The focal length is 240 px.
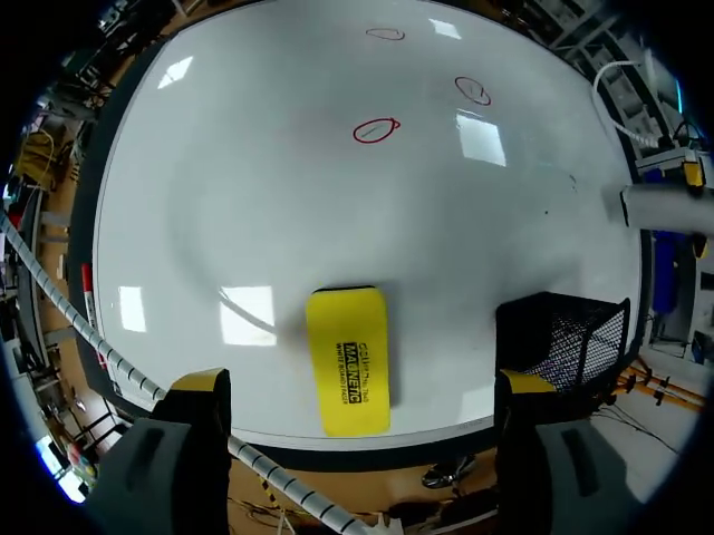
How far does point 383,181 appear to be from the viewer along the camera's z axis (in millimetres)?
164

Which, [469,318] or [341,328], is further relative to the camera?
[469,318]

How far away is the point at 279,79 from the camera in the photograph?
0.506 ft

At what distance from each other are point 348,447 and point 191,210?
0.814ft

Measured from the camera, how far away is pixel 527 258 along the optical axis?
0.572ft

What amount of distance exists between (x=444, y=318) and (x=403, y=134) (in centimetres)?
14.9

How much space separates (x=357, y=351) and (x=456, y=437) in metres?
0.156

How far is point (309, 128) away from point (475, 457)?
37.1cm

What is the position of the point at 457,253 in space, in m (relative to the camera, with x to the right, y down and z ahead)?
(0.073, -0.015, 0.169)

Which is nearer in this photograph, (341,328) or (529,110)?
(341,328)

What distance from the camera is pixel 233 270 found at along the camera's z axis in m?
0.158

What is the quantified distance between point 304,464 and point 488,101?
16.21 inches

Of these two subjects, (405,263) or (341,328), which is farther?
(405,263)

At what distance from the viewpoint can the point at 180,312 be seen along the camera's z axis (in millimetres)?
155

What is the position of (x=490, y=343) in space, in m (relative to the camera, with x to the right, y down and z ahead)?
(0.110, 0.061, 0.174)

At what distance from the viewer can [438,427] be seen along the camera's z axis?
17.5 centimetres

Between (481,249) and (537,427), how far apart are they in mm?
148

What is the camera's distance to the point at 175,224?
0.501ft

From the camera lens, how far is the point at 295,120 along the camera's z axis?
157mm

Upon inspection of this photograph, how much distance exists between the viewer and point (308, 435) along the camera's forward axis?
0.167 m

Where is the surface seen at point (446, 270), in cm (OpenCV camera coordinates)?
(6.3, -0.2, 16.9)
